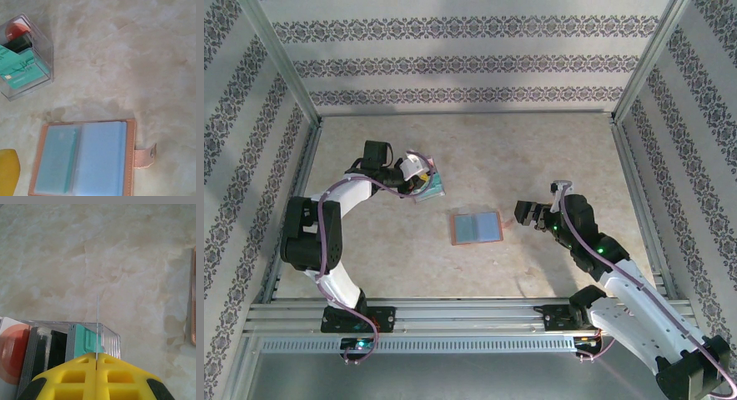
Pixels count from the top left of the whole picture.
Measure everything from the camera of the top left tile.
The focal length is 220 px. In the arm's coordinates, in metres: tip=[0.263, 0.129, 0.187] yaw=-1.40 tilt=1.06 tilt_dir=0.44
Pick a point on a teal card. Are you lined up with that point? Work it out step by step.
Teal card: at (3, 62)
Going straight down, the gripper lands at: (195, 190)
Offset right in the image ≈ -0.272 m
Offset up in the image ≈ 0.195 m
Image right, in the arm's axes = (cos(yaw), sin(yaw)) = (cos(-1.40), sin(-1.40)) = (0.170, -0.985)
Image up, in the arm's axes = (-sin(yaw), cos(yaw)) = (0.985, 0.170)
Move = offset right × image right + offset up × image up = -0.272 × (0.170, -0.985) + 0.195 × (0.985, 0.170) = (0.146, 0.301) m
Target = tip + move = (0.263, 0.129) + (0.146, 0.301) = (0.409, 0.430) m
Length of the move = √(0.146² + 0.301²) = 0.335 m
Lined up (within 0.02 m)? 0.335 ≥ 0.02, so no
